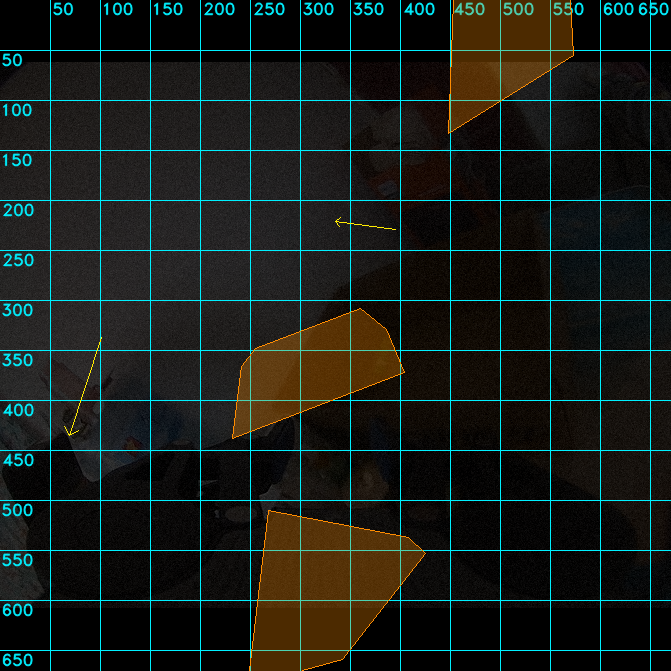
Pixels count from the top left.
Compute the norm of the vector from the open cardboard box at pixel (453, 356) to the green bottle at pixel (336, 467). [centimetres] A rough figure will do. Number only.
19
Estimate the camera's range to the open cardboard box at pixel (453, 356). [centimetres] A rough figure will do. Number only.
37
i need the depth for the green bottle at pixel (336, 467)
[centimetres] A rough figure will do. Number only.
30
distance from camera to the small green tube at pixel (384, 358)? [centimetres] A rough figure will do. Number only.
44
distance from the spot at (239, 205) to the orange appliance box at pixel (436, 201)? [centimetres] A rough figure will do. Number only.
81
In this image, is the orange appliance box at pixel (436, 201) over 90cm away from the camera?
yes
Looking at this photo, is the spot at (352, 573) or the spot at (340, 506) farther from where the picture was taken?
spot at (340, 506)
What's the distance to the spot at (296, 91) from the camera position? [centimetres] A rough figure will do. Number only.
122
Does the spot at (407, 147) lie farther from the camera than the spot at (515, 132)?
no
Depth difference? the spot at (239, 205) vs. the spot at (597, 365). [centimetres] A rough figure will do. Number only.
77
